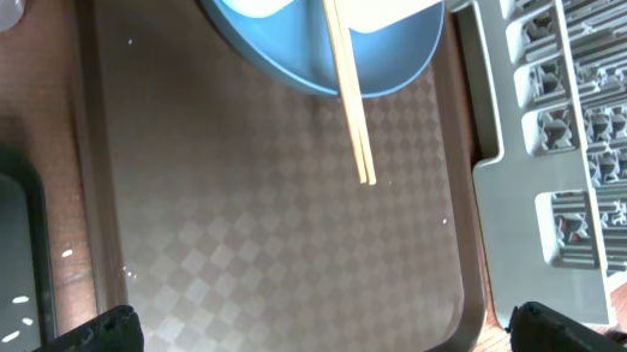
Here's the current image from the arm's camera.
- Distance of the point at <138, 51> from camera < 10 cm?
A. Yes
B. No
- B.
